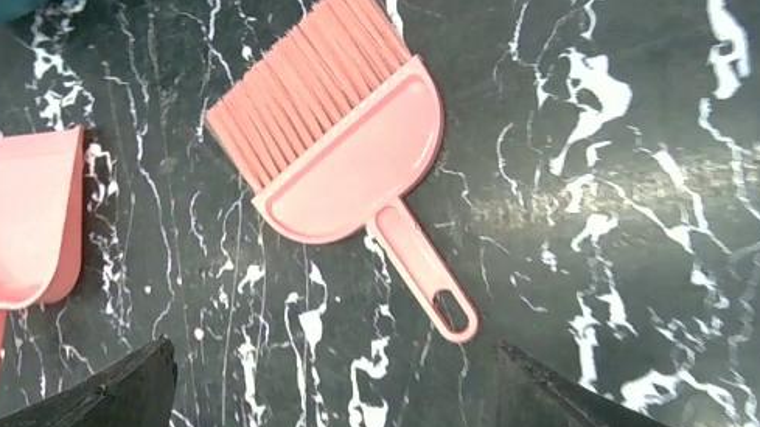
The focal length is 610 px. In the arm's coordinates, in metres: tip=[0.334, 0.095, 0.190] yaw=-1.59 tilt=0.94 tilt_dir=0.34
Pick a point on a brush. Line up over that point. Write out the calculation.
Brush: at (331, 124)
Spot straight below the gripper: (482, 317)
Gap right in the picture ~ -0.080 m
Gap up in the picture ~ 0.102 m
Picture right, in the arm's axes = (cos(yaw), sin(yaw)) = (cos(-1.59), sin(-1.59)) = (-0.019, -1.000)
Picture up, in the arm's axes = (-sin(yaw), cos(yaw)) = (1.000, -0.019)
Move = gap right * picture right + gap up * picture up = -0.080 * (-0.019, -1.000) + 0.102 * (1.000, -0.019) = (0.104, 0.078) m
Target = tip + move = (0.334, 0.095) + (0.104, 0.078) = (0.438, 0.173) m
Distance to move = sqrt(0.104**2 + 0.078**2) = 0.130 m
Lined up before moving (within 0.02 m)? 0.130 >= 0.02, so no
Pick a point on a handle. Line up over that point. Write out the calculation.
Handle: at (415, 256)
Spot straight below the gripper: (482, 317)
Gap right in the picture ~ -0.035 m
Gap up in the picture ~ 0.030 m
Picture right, in the arm's axes = (cos(yaw), sin(yaw)) = (cos(-1.59), sin(-1.59)) = (-0.019, -1.000)
Picture up, in the arm's axes = (-sin(yaw), cos(yaw)) = (1.000, -0.019)
Move = gap right * picture right + gap up * picture up = -0.035 * (-0.019, -1.000) + 0.030 * (1.000, -0.019) = (0.031, 0.034) m
Target = tip + move = (0.334, 0.095) + (0.031, 0.034) = (0.365, 0.129) m
Distance to move = sqrt(0.031**2 + 0.034**2) = 0.046 m
Lined up before moving (within 0.02 m)? 0.046 >= 0.02, so no
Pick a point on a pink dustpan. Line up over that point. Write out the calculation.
Pink dustpan: at (8, 216)
Spot straight below the gripper: (482, 317)
Gap right in the picture ~ -0.348 m
Gap up in the picture ~ 0.064 m
Picture right, in the arm's axes = (cos(yaw), sin(yaw)) = (cos(-1.59), sin(-1.59)) = (-0.019, -1.000)
Picture up, in the arm's axes = (-sin(yaw), cos(yaw)) = (1.000, -0.019)
Move = gap right * picture right + gap up * picture up = -0.348 * (-0.019, -1.000) + 0.064 * (1.000, -0.019) = (0.071, 0.347) m
Target = tip + move = (0.334, 0.095) + (0.071, 0.347) = (0.405, 0.442) m
Distance to move = sqrt(0.071**2 + 0.347**2) = 0.354 m
Lined up before moving (within 0.02 m)? 0.354 >= 0.02, so no
